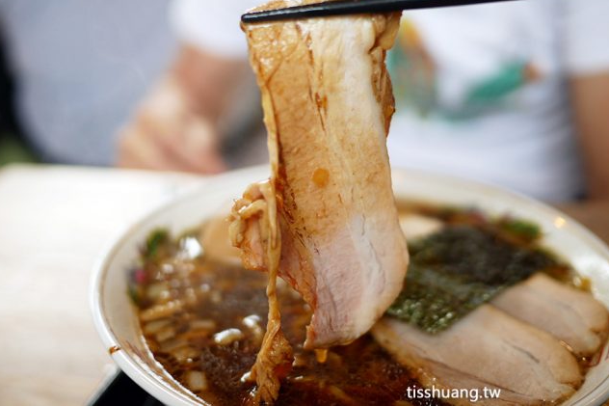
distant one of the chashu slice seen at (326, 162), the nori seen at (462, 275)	the nori
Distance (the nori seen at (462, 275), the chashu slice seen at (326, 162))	9.2 centimeters
